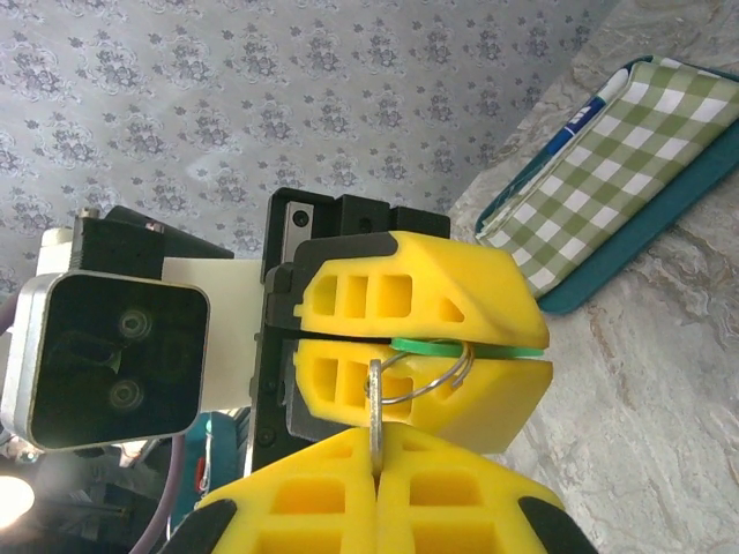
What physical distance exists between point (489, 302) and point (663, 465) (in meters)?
0.389

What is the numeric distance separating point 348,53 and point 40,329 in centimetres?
61.8

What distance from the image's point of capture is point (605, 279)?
0.477 m

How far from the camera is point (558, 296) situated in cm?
51.0

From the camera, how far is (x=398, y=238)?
109 mm

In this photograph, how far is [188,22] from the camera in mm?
552

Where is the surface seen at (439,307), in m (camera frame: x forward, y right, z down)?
(0.096, 0.014, 0.006)

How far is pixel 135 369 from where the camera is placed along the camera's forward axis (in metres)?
0.121

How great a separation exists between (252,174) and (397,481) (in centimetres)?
65.4

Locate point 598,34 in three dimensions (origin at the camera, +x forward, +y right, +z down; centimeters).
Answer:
(65.9, 33.6, -36.0)

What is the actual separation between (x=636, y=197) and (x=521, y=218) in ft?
0.476

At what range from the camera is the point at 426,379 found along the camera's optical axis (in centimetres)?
9.8

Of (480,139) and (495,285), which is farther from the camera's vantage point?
(480,139)

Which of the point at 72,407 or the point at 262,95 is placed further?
the point at 262,95

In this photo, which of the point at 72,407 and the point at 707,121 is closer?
the point at 72,407

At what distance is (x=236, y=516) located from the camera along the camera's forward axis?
0.060 metres

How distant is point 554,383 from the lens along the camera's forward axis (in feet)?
1.565
